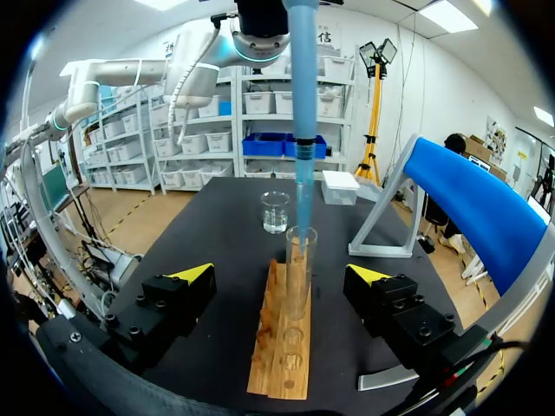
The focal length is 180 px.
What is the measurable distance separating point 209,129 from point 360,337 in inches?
99.61

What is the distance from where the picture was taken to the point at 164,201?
2.03 metres

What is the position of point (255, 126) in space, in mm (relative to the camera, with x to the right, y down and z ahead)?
(-336, -980, 2221)

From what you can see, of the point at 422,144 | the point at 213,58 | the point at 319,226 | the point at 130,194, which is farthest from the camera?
the point at 130,194

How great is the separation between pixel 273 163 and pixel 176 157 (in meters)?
1.21

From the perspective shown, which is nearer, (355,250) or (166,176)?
(355,250)

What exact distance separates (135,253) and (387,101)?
3283 millimetres

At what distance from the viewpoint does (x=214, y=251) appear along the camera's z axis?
14.76 inches

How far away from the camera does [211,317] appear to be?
238 mm

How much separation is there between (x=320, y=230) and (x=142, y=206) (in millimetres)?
2421

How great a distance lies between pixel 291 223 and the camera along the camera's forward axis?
0.47 meters

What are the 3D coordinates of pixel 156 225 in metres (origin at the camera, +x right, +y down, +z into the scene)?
(-1.323, 0.246, 1.607)

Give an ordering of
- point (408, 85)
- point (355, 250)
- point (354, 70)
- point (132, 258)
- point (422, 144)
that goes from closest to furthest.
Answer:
point (422, 144), point (355, 250), point (132, 258), point (354, 70), point (408, 85)

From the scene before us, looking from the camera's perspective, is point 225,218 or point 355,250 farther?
point 225,218

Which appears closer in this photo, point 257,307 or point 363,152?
point 257,307

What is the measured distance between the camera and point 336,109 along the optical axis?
1571 mm

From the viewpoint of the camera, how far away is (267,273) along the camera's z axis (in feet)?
1.08

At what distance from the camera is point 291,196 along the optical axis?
0.61 metres

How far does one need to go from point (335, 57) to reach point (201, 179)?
1974 millimetres

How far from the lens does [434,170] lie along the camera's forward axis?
0.579ft

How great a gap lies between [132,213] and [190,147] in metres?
1.16

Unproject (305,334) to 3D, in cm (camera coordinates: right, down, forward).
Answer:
(2.6, 13.9, 15.4)

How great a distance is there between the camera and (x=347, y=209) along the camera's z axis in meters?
0.53
